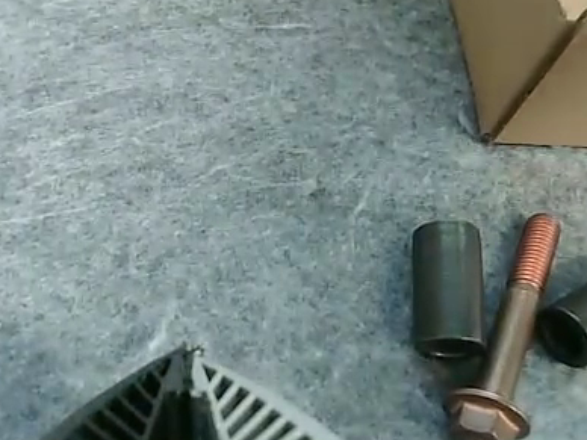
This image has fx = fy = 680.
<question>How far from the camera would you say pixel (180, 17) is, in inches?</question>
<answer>8.9 in</answer>
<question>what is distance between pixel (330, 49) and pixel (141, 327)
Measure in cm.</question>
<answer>11.4 cm</answer>
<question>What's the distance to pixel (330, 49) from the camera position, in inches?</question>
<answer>9.1 in</answer>
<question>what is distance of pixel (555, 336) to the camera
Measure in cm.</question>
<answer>18.6 cm</answer>
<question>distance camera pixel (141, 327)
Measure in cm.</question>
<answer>17.0 cm</answer>
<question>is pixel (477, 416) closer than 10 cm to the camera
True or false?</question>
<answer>false</answer>
